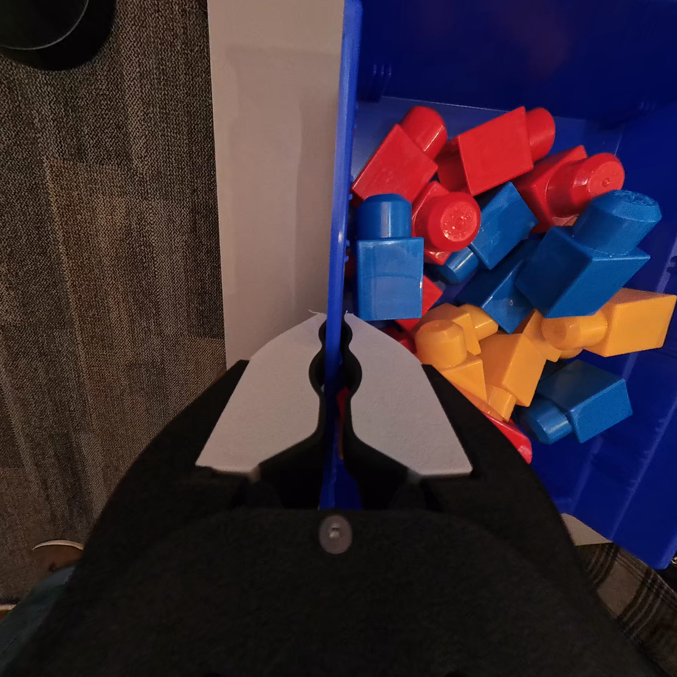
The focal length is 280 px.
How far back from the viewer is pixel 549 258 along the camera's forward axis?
0.483ft

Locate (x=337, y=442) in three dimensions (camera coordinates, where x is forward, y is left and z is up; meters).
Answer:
(0.135, 0.001, -0.050)

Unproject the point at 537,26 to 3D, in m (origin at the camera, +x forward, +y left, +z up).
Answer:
(0.114, -0.080, 0.125)

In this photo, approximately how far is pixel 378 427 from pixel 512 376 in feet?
0.47

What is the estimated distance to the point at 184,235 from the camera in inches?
32.95

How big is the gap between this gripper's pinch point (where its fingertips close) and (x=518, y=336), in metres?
0.12

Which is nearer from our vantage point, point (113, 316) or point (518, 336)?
point (518, 336)

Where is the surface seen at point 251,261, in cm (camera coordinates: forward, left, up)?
(18.4, 5.6, 5.0)

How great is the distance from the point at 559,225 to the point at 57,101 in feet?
3.69

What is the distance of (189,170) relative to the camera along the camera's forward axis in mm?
786

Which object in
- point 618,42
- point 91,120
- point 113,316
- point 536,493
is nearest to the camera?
point 536,493

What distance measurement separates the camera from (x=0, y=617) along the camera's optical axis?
1.20 meters

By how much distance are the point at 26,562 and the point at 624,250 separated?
1.99 m

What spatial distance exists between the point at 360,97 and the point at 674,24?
12.6 centimetres

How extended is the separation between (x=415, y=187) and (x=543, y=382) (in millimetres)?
157

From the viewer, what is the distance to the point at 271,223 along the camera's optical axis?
178 mm

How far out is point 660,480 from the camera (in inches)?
6.72

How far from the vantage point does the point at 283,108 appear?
16.0cm

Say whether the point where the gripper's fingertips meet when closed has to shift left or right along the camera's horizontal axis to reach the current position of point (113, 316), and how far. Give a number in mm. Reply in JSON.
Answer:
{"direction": "left", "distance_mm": 701}

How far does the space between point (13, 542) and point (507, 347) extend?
185.5cm

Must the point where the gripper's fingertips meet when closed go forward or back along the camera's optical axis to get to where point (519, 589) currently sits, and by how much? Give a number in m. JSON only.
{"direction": "back", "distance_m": 0.100}

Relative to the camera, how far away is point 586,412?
0.568 ft

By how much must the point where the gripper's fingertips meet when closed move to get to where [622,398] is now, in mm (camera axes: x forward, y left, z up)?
(30, -175, -47)

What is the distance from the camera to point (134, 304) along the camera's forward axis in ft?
2.90

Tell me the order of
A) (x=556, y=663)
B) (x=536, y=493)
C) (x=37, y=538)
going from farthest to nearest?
(x=37, y=538), (x=536, y=493), (x=556, y=663)

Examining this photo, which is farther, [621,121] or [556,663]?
[621,121]

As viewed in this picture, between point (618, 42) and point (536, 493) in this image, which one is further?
point (618, 42)
